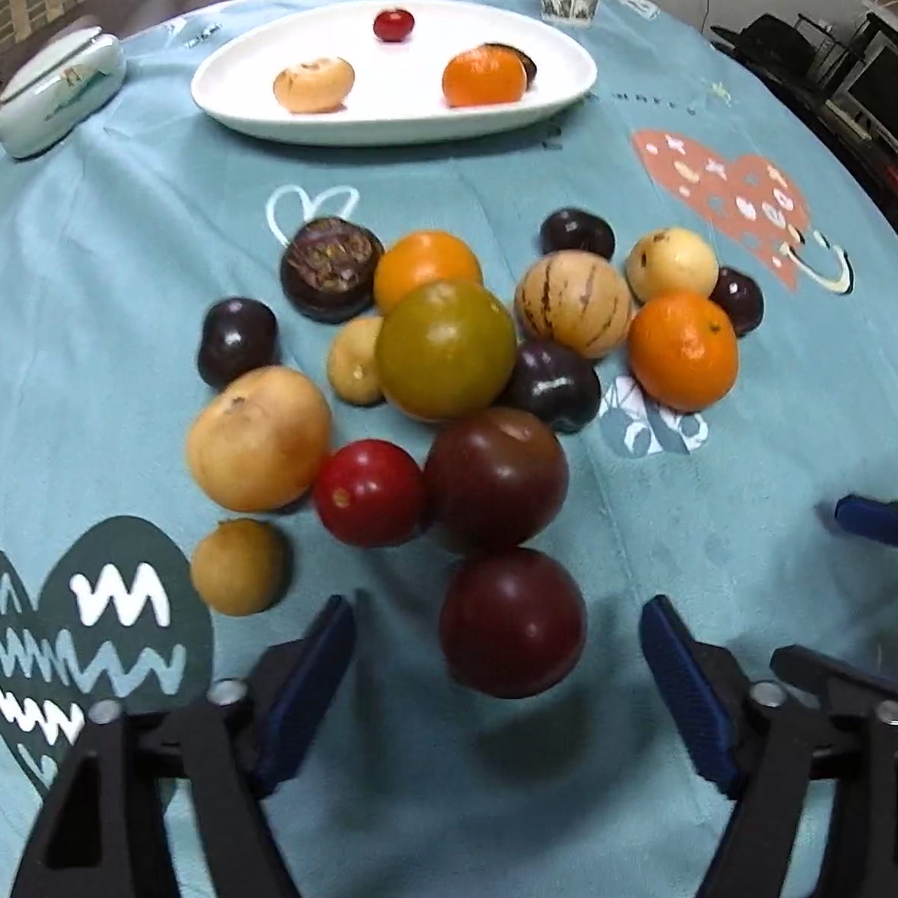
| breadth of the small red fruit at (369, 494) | 3.0 cm |
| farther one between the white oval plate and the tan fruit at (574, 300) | the white oval plate |
